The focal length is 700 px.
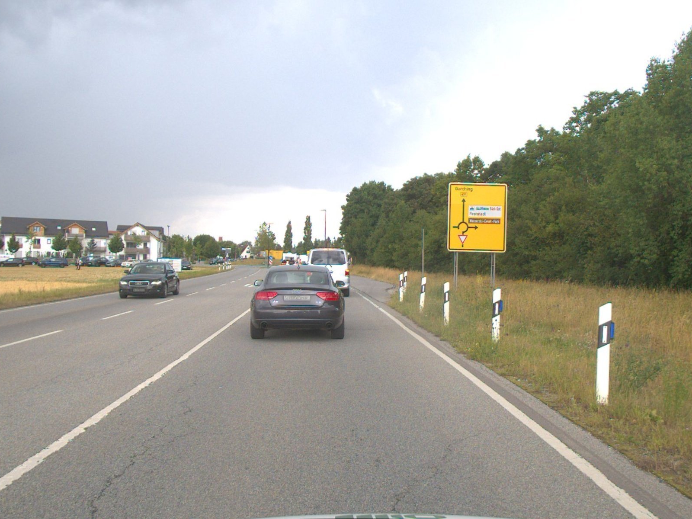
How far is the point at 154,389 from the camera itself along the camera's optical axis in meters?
8.25

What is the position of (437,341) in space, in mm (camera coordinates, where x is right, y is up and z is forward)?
(1733, -1497, 13303)

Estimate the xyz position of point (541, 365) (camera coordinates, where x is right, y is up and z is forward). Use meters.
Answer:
(2.83, -1.46, 10.11)

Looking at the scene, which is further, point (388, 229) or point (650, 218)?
point (388, 229)

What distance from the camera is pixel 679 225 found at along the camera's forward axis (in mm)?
28694

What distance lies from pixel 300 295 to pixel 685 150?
16.9 metres

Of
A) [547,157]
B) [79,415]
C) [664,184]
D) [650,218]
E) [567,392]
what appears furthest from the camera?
[547,157]

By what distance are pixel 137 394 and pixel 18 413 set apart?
4.39 ft

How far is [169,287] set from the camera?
28.9 m

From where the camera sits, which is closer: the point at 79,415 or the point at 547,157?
the point at 79,415

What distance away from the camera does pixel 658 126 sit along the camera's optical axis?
78.3ft

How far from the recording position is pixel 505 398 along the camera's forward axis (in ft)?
25.0

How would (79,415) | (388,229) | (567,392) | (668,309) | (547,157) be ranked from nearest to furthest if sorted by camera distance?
1. (79,415)
2. (567,392)
3. (668,309)
4. (547,157)
5. (388,229)

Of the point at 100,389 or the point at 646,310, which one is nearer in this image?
the point at 100,389

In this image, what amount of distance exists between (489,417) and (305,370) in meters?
3.45

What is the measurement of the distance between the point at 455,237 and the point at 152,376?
23.4 meters

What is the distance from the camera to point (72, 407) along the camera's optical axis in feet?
24.0

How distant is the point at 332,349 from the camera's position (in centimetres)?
1204

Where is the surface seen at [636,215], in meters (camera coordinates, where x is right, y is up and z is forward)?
(10.50, 1.51, 25.11)

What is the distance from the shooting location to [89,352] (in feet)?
37.9

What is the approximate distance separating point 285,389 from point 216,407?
1.14 meters

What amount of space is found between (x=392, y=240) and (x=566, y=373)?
6731cm

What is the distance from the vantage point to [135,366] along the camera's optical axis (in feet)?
32.9
